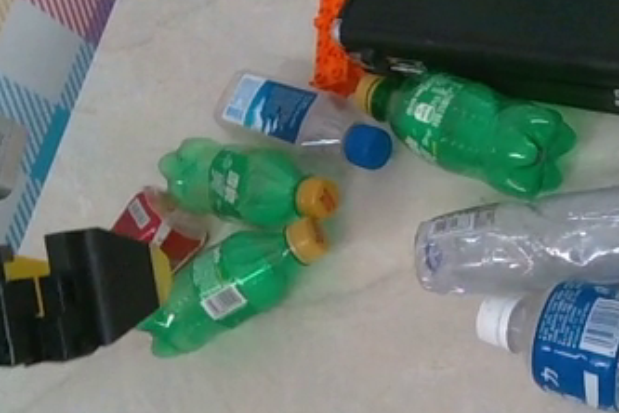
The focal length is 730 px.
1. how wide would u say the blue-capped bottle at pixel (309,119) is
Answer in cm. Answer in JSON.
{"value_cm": 4.4}
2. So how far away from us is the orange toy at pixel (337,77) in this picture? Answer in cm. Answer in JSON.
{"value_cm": 57.1}
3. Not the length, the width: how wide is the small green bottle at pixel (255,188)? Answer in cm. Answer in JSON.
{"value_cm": 5.5}
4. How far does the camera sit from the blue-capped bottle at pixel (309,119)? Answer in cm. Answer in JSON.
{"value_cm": 52.3}
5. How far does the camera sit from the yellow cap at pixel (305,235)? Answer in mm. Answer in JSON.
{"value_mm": 507}
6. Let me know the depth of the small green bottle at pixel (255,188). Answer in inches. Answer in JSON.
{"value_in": 20.9}
